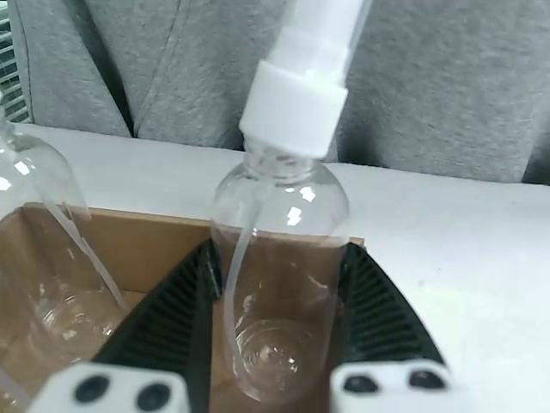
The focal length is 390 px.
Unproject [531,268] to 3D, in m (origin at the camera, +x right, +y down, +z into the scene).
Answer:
(0.146, 0.036, 0.228)

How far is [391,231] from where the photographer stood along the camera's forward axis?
0.25 metres

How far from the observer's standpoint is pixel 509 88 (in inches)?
10.00

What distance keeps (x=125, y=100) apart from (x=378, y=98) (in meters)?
0.22

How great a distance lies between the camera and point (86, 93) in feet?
1.10

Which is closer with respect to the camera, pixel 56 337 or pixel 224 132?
pixel 56 337

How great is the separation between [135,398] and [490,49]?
266 mm

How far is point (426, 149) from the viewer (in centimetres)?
29.8

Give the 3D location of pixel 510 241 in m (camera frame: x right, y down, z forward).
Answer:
(0.144, 0.022, 0.246)

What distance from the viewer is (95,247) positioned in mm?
191

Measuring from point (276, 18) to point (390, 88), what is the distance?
92 millimetres

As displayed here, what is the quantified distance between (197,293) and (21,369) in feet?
0.40

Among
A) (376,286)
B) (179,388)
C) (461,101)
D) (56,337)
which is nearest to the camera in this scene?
(179,388)

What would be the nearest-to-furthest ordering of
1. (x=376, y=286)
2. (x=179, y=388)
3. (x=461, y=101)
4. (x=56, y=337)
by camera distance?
(x=179, y=388)
(x=376, y=286)
(x=56, y=337)
(x=461, y=101)

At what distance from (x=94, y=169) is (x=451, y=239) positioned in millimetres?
271

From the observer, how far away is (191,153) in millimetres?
334

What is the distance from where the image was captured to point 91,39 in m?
0.32

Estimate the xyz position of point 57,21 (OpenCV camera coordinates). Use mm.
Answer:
(-176, -144, 303)

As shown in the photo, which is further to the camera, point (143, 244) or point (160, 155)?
point (160, 155)

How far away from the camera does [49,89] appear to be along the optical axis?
0.35 metres

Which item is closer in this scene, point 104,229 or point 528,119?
point 104,229

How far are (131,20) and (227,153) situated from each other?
12.1 centimetres

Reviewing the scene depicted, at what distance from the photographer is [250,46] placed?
0.28 m
